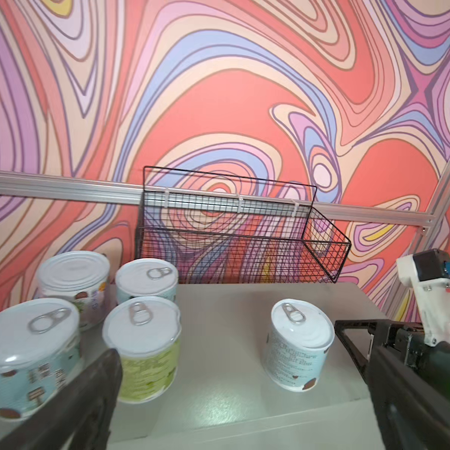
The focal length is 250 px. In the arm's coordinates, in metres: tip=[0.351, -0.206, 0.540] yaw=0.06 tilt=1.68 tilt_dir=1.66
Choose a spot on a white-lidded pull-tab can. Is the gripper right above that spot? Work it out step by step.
White-lidded pull-tab can: pixel (300, 336)
Going straight down, the gripper lands: below the picture
Offset right in the picture ≈ 0.089 m
Offset up in the picture ≈ 0.149 m
Picture right, in the arm's axes = (cos(yaw), sin(yaw)) = (cos(0.06), sin(0.06)) = (0.998, 0.060)
Picture up, in the arm's axes = (-sin(yaw), cos(yaw)) = (-0.060, 0.998)
Move = offset right × picture right + offset up × picture up = 0.089 × (0.998, 0.060) + 0.149 × (-0.060, 0.998) = (0.080, 0.154) m
Target = tip + move = (0.351, -0.206) + (0.080, 0.154) = (0.431, -0.052) m
Length of the move = √(0.080² + 0.154²) = 0.174 m
Lined up (within 0.02 m)? 0.174 ≥ 0.02, so no
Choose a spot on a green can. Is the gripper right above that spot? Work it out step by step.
Green can: pixel (143, 327)
Going straight down, the gripper lands: below the picture
Offset right in the picture ≈ -0.078 m
Offset up in the picture ≈ 0.134 m
Picture right, in the arm's axes = (cos(yaw), sin(yaw)) = (cos(0.06), sin(0.06)) = (0.998, 0.060)
Picture up, in the arm's axes = (-sin(yaw), cos(yaw)) = (-0.060, 0.998)
Move = offset right × picture right + offset up × picture up = -0.078 × (0.998, 0.060) + 0.134 × (-0.060, 0.998) = (-0.086, 0.129) m
Target = tip + move = (0.351, -0.206) + (-0.086, 0.129) = (0.265, -0.077) m
Length of the move = √((-0.086)² + 0.129²) = 0.155 m
Lined up (within 0.02 m)? 0.155 ≥ 0.02, so no
